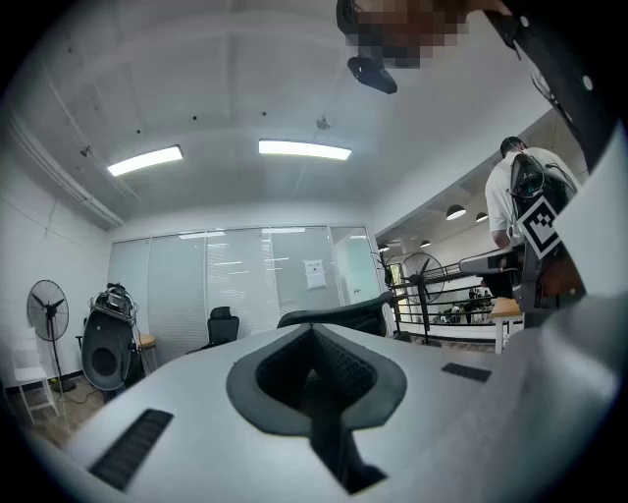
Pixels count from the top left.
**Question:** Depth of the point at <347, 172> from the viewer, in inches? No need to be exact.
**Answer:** 100 in

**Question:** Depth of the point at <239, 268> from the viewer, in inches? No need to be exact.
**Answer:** 78 in

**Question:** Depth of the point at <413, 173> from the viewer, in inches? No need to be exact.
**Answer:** 83 in

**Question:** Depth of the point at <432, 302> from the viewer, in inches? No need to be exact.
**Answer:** 81 in

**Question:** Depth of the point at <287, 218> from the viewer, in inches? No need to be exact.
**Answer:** 95 in

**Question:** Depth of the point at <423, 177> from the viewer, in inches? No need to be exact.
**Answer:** 76 in

